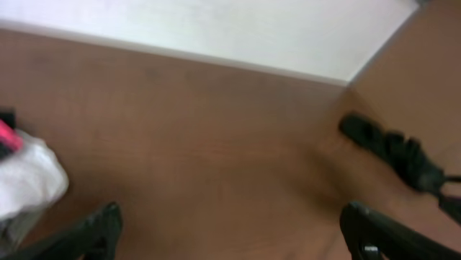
Input: Am I, at my fingertips, closer than 40 cm to the white garment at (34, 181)?
(a) Yes
(b) No
Output: (a) Yes
